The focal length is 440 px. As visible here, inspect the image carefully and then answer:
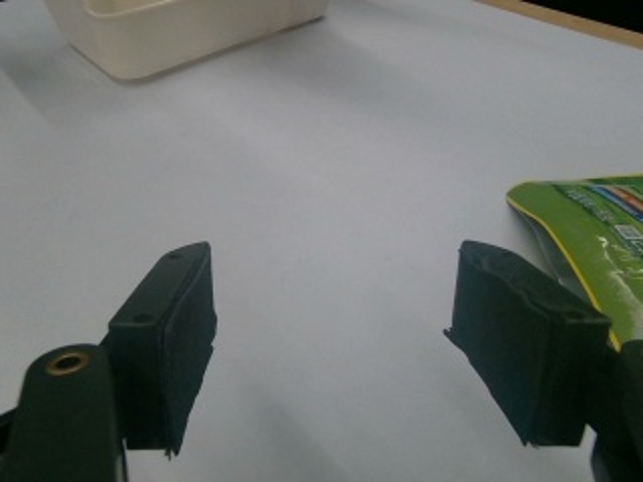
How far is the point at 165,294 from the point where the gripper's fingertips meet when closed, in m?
0.048

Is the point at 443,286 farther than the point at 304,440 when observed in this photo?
Yes

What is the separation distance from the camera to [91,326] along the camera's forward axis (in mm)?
176

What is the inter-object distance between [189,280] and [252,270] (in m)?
0.116

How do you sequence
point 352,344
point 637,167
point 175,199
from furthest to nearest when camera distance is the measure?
point 637,167
point 175,199
point 352,344

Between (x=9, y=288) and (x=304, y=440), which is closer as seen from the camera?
(x=304, y=440)

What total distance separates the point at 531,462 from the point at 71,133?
30.0 centimetres

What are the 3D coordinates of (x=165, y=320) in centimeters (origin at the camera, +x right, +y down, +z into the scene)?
(-2.5, 1.3, 6.8)

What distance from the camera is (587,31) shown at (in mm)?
416

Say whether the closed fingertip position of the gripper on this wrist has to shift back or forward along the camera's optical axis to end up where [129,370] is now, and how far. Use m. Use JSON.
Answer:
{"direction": "back", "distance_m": 0.046}

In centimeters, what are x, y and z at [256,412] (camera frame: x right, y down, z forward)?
(-2.3, 6.1, 15.3)

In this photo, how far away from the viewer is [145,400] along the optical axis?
0.067 meters

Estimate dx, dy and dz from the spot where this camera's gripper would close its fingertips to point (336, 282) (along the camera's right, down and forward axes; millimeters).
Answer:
(4, 12, 81)

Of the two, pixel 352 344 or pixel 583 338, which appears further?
pixel 352 344

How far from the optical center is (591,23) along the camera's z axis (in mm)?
448

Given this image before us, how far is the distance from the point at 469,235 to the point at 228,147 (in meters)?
0.147

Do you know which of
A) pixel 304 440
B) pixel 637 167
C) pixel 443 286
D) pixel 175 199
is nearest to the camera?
pixel 304 440

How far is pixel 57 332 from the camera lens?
174 mm

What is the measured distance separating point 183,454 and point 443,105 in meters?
0.260

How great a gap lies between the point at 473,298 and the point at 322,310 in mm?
96

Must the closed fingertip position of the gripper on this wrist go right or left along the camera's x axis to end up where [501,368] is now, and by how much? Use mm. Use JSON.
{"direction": "right", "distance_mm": 32}

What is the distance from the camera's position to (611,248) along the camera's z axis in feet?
0.581

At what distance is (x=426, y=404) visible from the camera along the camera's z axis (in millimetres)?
157

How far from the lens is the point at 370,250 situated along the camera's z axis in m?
0.207

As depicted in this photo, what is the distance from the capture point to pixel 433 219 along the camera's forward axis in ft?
0.728

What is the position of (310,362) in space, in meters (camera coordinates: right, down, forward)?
(-0.004, 0.046, 0.167)

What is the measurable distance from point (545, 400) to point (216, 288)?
0.144m
